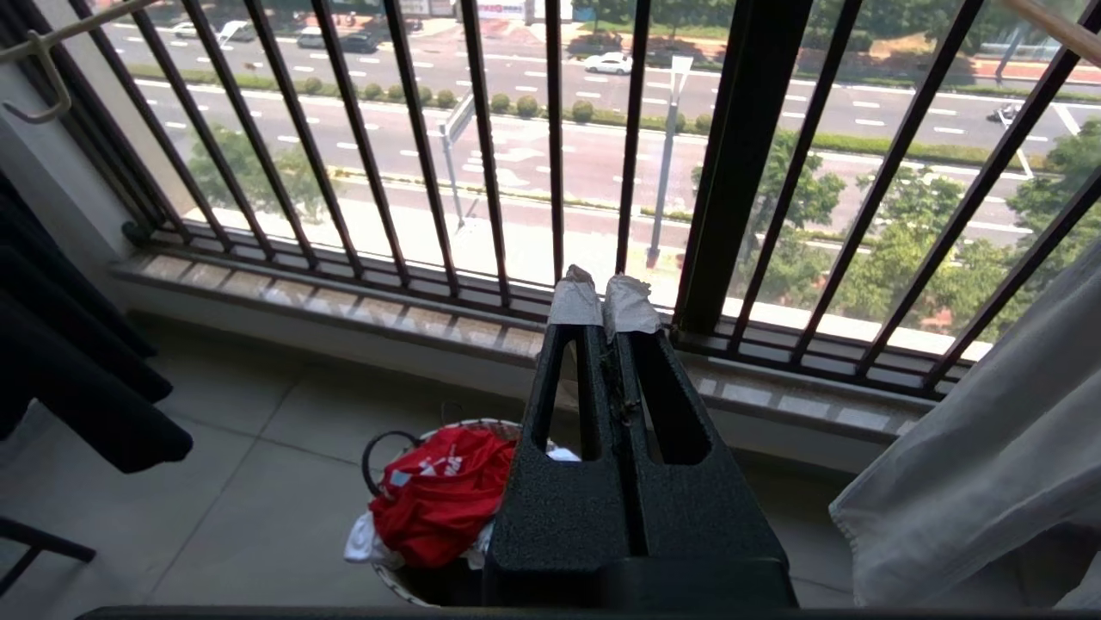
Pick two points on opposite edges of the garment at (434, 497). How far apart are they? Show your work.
Physical size ≈ 24.3 cm
Edges: (398, 551), (481, 429)
Apparent size = sqrt((481 - 398)^2 + (551 - 429)^2) = 148 px
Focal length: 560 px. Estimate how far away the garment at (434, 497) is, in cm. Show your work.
Depth = focal length * physical size / apparent size = 560 * 24.3 / 148 = 91.9 cm
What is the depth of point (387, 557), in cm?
91.9
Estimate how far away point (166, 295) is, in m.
1.52
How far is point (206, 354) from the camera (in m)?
1.62
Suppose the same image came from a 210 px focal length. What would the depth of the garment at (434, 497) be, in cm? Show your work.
Depth = focal length * physical size / apparent size = 210 * 24.3 / 148 = 34.5 cm
